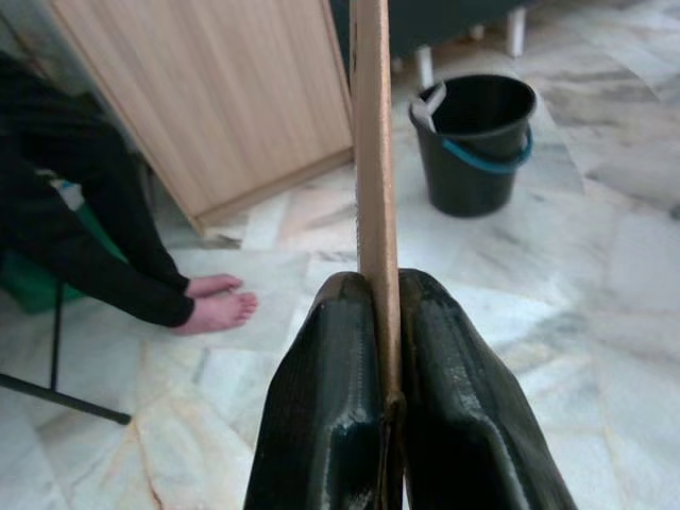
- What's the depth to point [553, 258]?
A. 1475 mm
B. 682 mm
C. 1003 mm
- C. 1003 mm
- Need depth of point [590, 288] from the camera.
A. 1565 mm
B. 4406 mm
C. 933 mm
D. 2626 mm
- C. 933 mm
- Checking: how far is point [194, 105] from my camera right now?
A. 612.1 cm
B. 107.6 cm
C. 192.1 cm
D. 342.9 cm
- B. 107.6 cm
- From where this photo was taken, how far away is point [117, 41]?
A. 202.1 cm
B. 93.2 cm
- B. 93.2 cm
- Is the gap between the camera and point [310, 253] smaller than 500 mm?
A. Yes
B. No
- B. No
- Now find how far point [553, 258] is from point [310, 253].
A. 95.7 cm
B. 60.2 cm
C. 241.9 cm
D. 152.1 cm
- B. 60.2 cm
